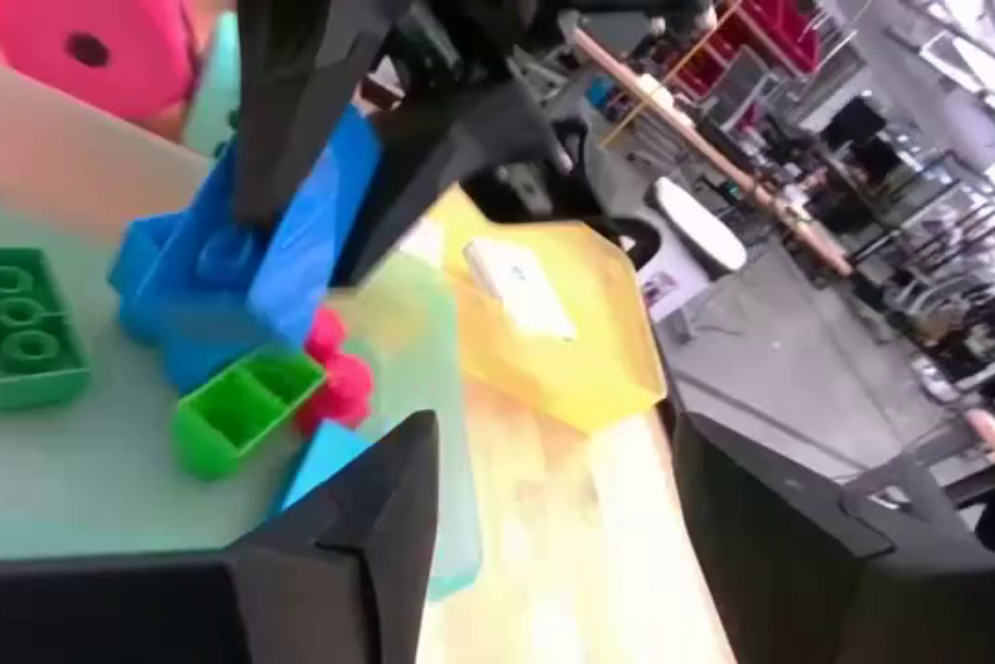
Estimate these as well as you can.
the green brick located at <30, 360> forward distance from tips along the tool axis (inches) ... 4.2
left/right shift for the green brick located at <30, 360> (inches) ... 7.4 left
